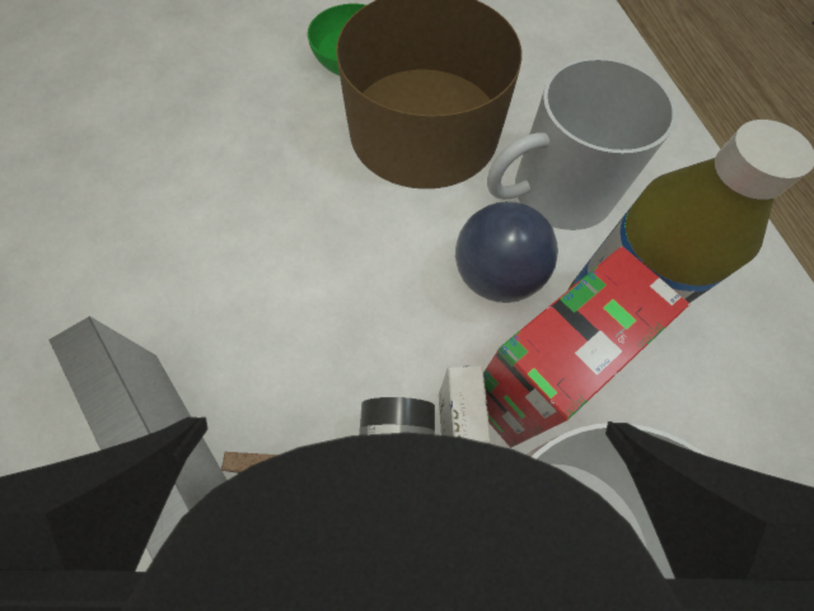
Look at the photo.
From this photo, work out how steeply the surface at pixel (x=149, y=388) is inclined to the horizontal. 90 degrees
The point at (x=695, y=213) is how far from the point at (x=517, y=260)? 9.2 cm
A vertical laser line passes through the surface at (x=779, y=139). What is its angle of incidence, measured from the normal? 0 degrees
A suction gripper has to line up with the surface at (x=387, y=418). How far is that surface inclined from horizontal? 14 degrees
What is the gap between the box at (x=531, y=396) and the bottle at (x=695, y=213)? 1.1 cm
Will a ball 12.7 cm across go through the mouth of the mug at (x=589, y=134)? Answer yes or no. no
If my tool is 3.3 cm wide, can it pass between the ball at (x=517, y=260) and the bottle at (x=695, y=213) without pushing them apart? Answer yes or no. no
